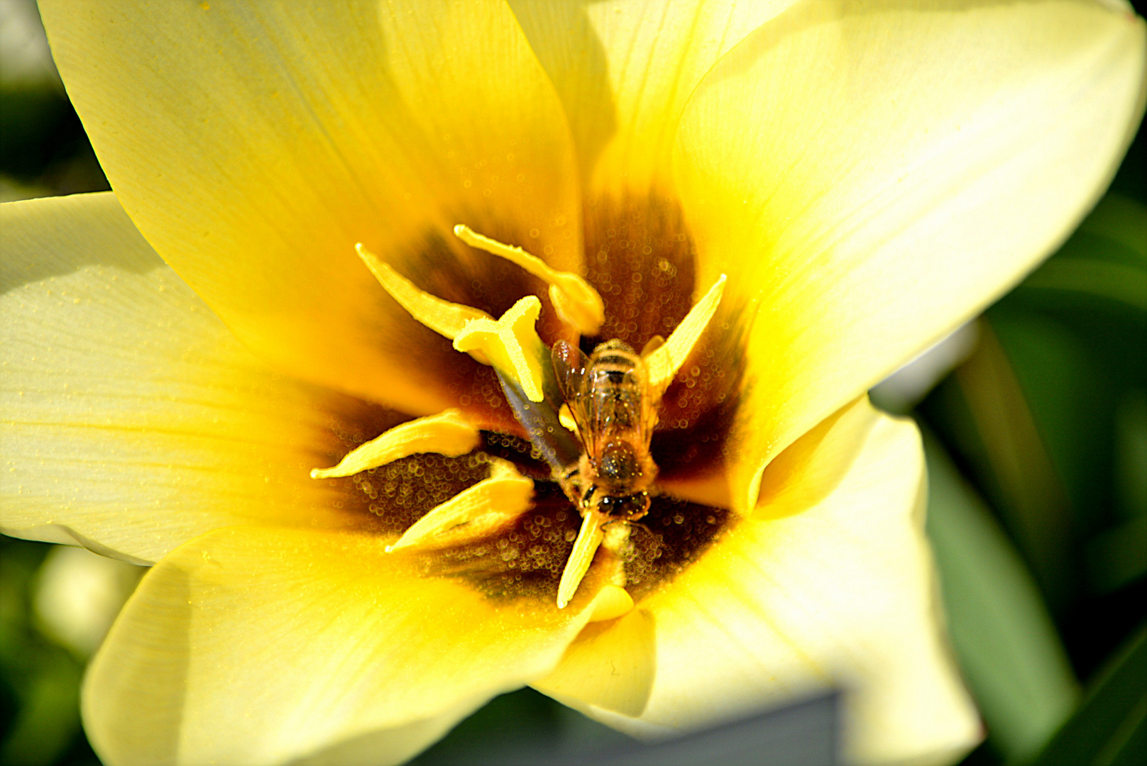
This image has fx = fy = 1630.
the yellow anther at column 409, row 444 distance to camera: 0.118 m
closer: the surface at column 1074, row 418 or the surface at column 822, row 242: the surface at column 822, row 242
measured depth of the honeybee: 0.115 m
